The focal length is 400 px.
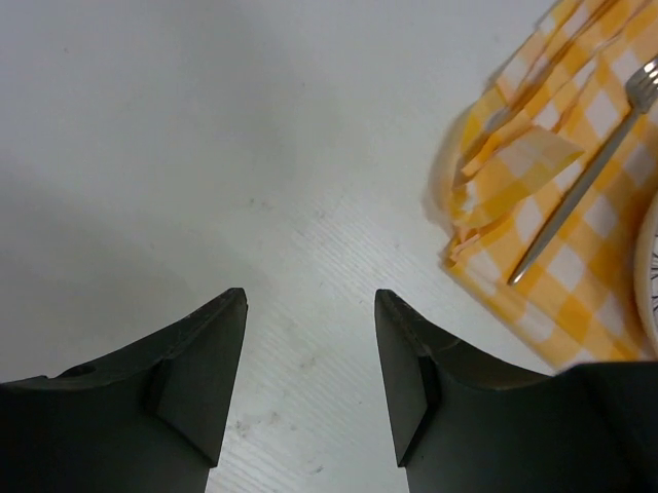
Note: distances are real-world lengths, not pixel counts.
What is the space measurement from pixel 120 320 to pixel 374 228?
0.469 ft

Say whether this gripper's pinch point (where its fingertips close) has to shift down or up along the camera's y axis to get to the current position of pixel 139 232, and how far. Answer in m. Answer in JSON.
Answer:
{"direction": "up", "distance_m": 0.026}

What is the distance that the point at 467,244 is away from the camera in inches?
9.60

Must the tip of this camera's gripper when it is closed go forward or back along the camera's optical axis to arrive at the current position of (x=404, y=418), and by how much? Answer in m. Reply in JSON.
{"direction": "back", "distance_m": 0.049}

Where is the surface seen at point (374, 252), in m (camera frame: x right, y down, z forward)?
(0.025, 0.000, 0.237)

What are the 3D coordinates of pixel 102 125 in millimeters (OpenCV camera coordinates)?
(-109, -60, 190)

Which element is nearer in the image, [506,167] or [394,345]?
[394,345]

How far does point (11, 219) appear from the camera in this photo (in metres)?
0.18

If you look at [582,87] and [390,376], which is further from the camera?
[582,87]

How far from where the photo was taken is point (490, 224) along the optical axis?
0.24 m

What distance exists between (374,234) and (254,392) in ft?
0.36

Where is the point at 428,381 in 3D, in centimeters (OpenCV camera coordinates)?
(1.9, 2.5, 7.9)

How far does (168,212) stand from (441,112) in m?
0.17

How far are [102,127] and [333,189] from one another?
0.391 ft

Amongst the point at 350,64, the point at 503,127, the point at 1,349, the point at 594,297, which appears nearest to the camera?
the point at 1,349

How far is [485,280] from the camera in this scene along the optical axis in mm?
246

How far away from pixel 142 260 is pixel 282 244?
7.0 cm

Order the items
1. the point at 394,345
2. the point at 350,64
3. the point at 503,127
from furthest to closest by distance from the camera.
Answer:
the point at 503,127, the point at 350,64, the point at 394,345

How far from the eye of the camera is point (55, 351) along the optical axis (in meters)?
0.19

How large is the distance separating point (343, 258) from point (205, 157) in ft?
0.30

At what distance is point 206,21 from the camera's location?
0.20 metres

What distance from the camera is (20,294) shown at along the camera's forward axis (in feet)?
0.59

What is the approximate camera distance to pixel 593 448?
0.118ft

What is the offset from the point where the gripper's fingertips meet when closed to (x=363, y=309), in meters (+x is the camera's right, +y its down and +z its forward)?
(0.024, 0.018, 0.087)

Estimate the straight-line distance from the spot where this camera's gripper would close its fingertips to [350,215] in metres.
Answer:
0.09

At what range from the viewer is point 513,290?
0.25 m

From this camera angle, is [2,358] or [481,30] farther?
[481,30]
